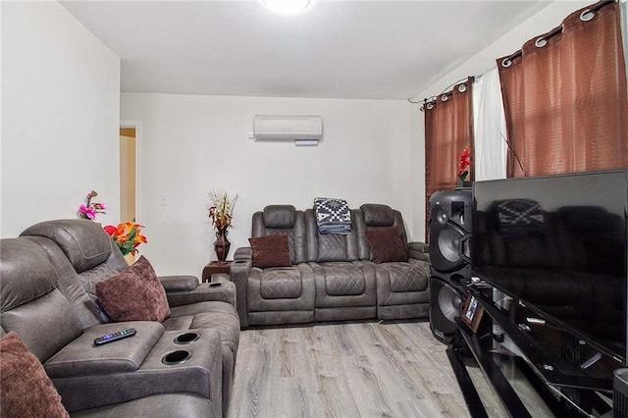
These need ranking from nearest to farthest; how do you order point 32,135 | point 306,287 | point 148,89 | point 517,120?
point 32,135
point 517,120
point 306,287
point 148,89

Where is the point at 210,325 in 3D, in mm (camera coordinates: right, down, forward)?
(-614, 689, 1933)

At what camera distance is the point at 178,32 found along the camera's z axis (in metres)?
2.49

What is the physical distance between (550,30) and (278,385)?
2.87 metres

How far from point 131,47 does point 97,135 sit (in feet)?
2.73

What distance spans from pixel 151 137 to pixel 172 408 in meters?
3.59

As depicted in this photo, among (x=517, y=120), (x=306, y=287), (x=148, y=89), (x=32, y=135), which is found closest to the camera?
(x=32, y=135)

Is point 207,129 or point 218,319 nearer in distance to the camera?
point 218,319

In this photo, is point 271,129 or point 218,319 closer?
point 218,319

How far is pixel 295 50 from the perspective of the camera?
281cm

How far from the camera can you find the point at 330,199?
406 cm

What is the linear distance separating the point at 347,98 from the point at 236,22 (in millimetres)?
2217

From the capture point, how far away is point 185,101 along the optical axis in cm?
407

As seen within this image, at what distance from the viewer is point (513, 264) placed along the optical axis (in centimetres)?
173

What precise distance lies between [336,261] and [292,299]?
865 mm

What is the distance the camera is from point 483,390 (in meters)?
2.06

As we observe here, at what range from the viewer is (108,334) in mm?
1391

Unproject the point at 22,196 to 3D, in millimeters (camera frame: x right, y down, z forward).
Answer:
(-1627, -68, 1816)

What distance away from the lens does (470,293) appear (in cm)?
220

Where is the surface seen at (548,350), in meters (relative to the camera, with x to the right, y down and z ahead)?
(0.97, 0.59, 1.35)

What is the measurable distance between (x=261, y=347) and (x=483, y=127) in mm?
2668

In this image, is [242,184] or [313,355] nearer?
[313,355]

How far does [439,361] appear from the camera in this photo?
244 cm
